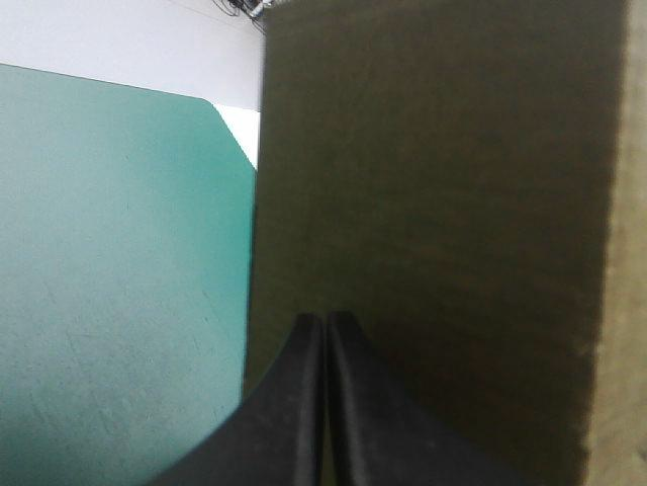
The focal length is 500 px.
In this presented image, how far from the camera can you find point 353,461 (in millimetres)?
63

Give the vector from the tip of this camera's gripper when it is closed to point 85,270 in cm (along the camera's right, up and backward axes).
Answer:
(-21.7, -1.7, -34.3)

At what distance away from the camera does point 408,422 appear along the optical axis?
0.07 meters

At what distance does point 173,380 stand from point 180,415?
0.106 ft

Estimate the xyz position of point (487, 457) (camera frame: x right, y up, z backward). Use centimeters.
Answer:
(2.1, -3.0, -6.3)

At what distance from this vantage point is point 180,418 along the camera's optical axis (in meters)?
0.44

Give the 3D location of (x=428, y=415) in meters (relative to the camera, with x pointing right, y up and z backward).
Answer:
(0.016, -0.029, -0.075)

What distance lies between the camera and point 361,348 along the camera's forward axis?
0.316 ft

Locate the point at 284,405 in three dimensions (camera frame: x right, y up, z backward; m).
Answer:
(-0.005, -0.029, -0.078)

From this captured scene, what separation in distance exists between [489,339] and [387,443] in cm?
4.2

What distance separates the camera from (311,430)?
0.07 meters

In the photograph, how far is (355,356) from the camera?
93 mm

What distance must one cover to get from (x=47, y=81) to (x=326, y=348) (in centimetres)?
59.1

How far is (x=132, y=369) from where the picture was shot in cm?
43.6

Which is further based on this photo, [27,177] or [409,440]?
[27,177]

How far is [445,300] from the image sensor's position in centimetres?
10.6

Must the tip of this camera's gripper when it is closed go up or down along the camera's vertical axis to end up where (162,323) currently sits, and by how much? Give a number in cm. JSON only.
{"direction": "down", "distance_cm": 7.1}

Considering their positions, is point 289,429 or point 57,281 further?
point 57,281

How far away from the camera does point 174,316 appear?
50.4 cm

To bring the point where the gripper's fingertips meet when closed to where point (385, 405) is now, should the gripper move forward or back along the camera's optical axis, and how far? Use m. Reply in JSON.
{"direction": "back", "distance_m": 0.042}

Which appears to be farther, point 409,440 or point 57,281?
point 57,281

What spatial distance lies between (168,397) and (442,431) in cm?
42.2

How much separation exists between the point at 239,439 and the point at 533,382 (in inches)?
2.25

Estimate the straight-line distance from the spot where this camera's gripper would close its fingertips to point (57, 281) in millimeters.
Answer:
392
